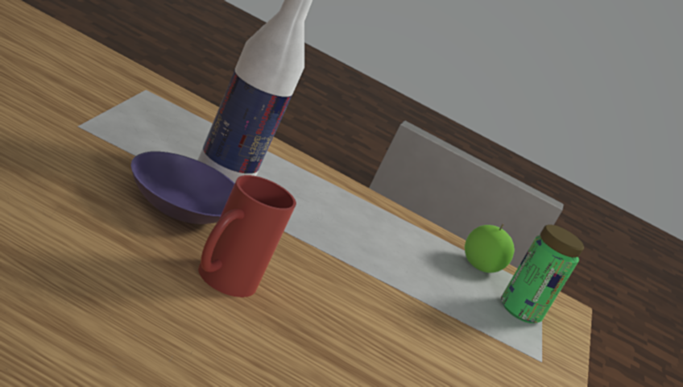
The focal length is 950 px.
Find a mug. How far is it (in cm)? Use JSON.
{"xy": [246, 235], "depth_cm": 96.5}
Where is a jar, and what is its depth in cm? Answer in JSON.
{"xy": [542, 274], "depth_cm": 121.6}
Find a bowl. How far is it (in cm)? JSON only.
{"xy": [182, 186], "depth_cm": 115.4}
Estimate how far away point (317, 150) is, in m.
4.311
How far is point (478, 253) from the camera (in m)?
1.304
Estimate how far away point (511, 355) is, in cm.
114.9
